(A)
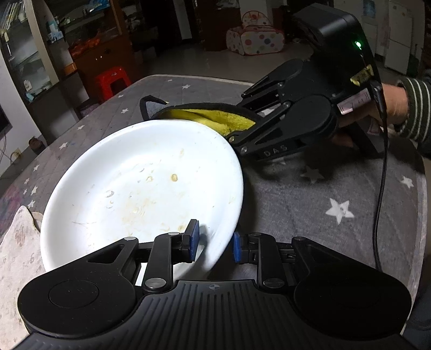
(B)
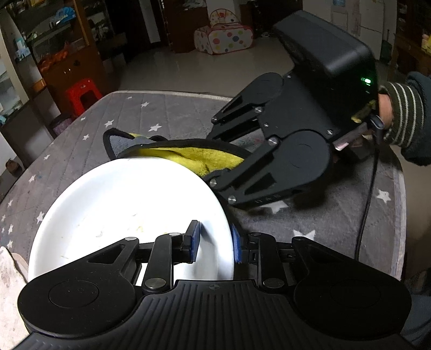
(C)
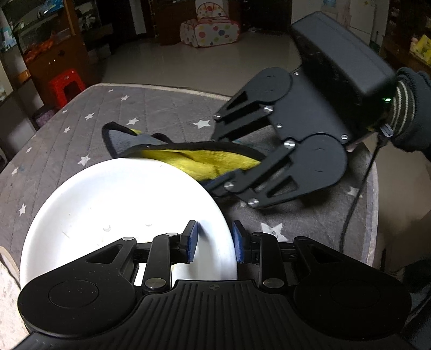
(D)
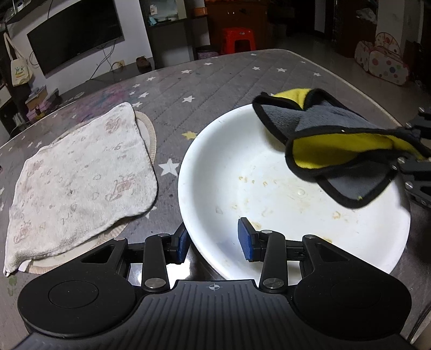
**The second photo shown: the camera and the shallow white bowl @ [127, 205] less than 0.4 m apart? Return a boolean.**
True

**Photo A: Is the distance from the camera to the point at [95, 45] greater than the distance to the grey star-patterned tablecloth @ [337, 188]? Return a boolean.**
True

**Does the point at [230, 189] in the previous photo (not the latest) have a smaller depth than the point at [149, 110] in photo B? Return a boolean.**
True

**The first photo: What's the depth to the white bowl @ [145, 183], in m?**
Approx. 0.21 m

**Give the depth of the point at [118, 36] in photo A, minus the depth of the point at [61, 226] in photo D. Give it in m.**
1.50 m

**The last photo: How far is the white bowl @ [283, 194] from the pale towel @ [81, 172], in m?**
Approx. 0.28 m

